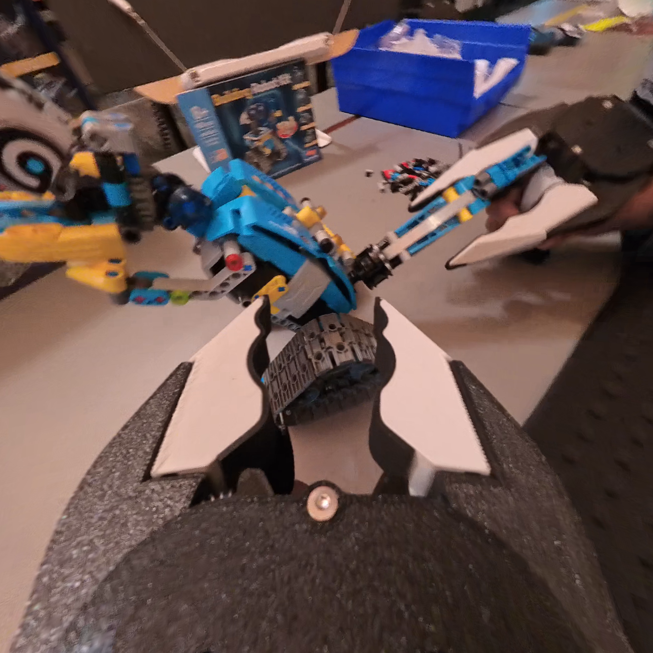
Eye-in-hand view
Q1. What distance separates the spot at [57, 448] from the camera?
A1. around 22.5 centimetres

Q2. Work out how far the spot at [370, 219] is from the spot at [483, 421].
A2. around 34.0 centimetres

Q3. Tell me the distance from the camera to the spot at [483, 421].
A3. around 7.2 centimetres

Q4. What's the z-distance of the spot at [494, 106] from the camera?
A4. around 53.0 centimetres

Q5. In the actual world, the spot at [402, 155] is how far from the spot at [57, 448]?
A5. around 56.5 centimetres

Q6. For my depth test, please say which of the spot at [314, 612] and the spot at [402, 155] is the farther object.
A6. the spot at [402, 155]

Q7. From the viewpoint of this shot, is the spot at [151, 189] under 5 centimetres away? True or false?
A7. false

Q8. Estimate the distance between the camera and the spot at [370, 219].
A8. around 36.6 centimetres

